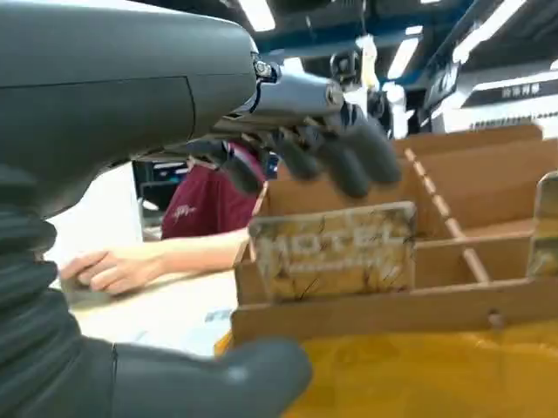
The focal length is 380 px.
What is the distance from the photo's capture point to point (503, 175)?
0.849ft

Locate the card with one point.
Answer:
(333,252)

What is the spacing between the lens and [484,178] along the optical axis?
10.28 inches

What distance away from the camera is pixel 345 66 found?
1.99 m

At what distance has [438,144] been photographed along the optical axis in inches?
10.95
